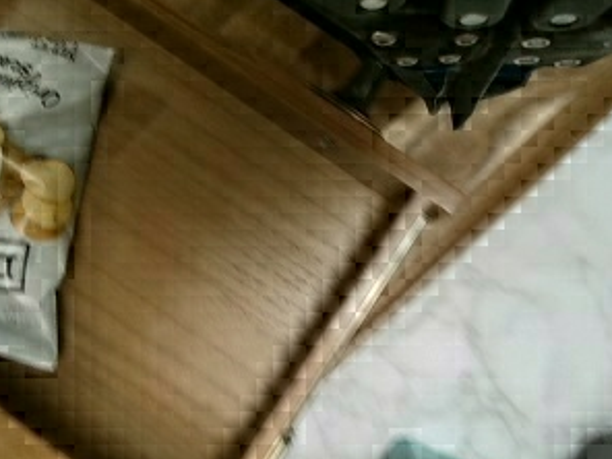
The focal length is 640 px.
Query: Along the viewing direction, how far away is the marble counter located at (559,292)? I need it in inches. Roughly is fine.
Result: 16in
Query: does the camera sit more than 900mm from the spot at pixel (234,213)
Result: No
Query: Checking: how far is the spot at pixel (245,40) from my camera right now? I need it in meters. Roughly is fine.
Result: 0.41m
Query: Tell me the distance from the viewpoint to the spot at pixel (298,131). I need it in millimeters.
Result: 376mm
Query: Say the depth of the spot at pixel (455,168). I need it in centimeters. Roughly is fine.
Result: 40cm
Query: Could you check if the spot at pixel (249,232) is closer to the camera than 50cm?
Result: Yes
